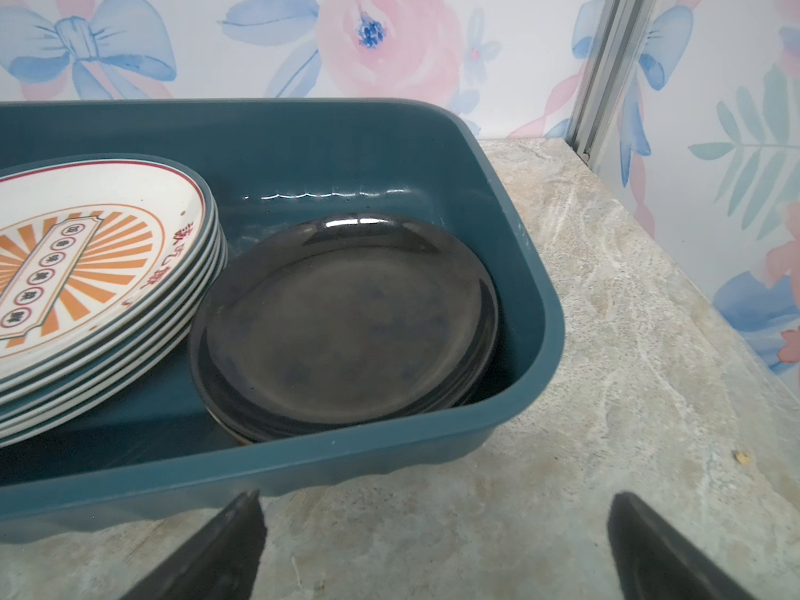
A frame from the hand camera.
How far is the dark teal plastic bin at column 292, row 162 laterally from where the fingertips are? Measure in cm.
Left: 12 cm
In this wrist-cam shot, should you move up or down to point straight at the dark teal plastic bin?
Up
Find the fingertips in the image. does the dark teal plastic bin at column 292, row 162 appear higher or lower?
Higher
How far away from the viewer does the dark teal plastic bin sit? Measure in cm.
28 cm
